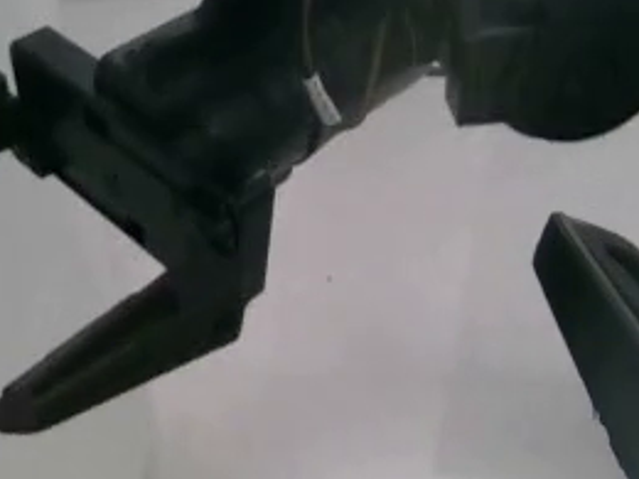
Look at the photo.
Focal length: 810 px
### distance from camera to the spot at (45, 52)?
25 centimeters.

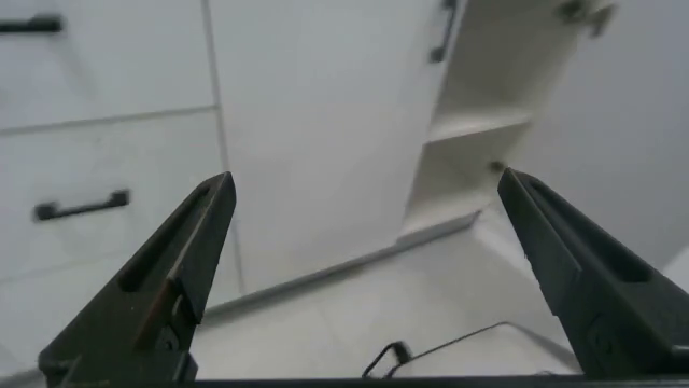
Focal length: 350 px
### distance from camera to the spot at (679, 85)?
64 centimeters.

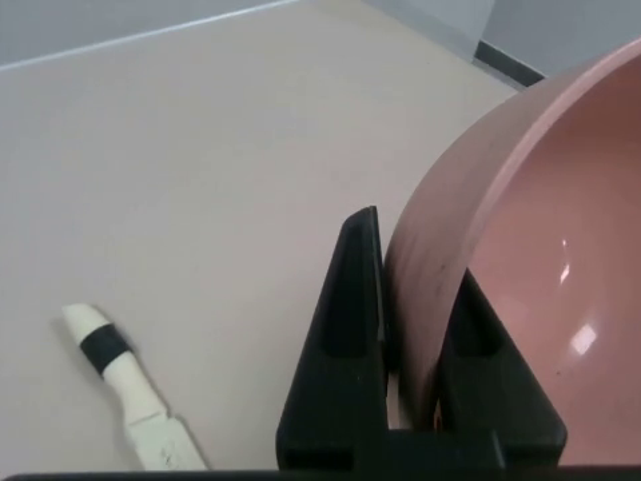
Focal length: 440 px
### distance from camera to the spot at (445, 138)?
49 centimeters.

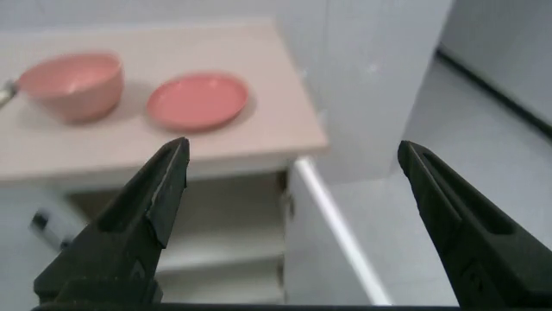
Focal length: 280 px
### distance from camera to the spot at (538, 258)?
7 centimeters.

